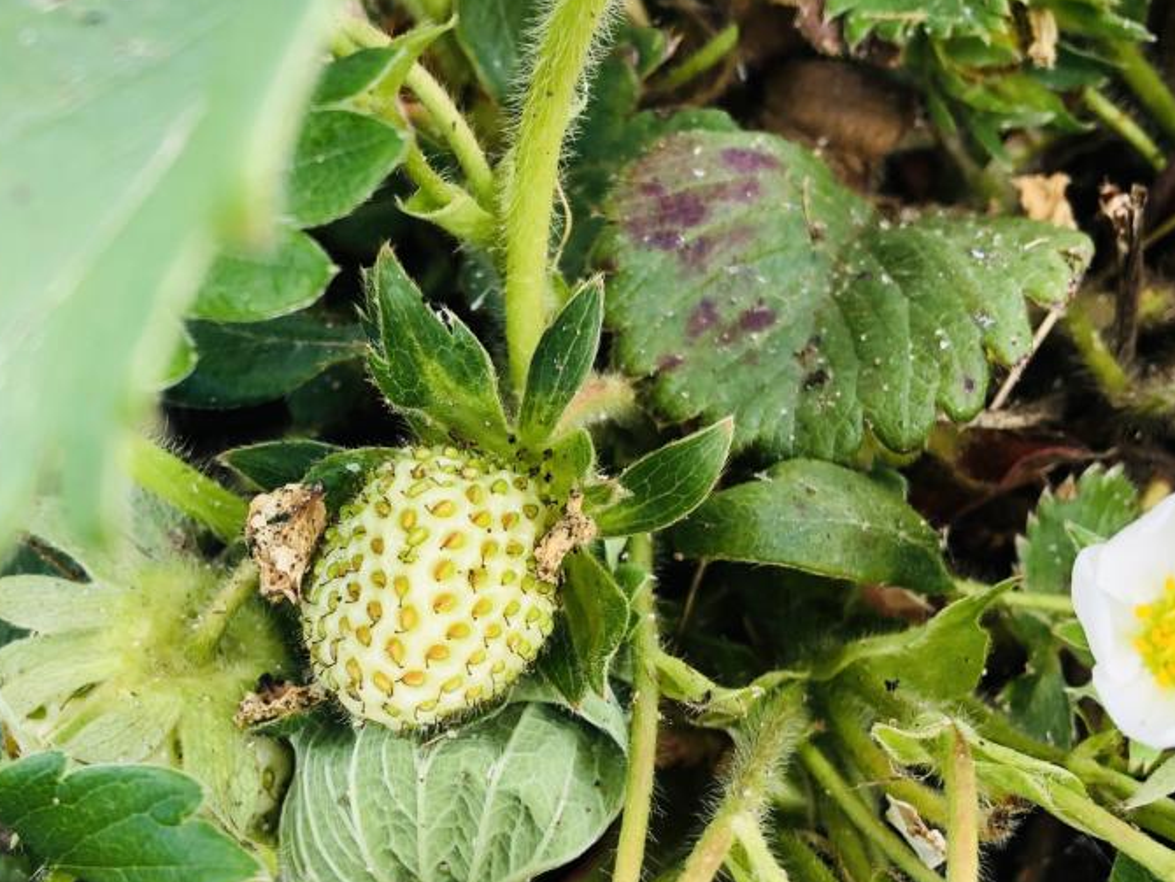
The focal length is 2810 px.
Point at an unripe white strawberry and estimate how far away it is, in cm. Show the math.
Position in the image: (430, 590)
Opposite edges: (360, 719), (497, 467)
Apparent size = sqrt((497 - 360)^2 + (719 - 467)^2) = 287 px
Actual size ≈ 1.8 cm
Distance from the camera = focal length * actual size / apparent size = 2810 * 1.8 / 287 = 17.6 cm
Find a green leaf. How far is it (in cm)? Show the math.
Position in the image: (816, 295)
Opposite edges: (618, 262), (1032, 335)
Apparent size = sqrt((1032 - 618)^2 + (335 - 262)^2) = 420 px
Actual size ≈ 3.1 cm
Distance from the camera = focal length * actual size / apparent size = 2810 * 3.1 / 420 = 20.7 cm
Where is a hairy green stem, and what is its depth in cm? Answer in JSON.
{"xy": [574, 53], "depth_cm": 17.0}
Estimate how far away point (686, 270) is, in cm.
20.5
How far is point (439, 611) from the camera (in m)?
0.177
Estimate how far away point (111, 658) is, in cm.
18.8
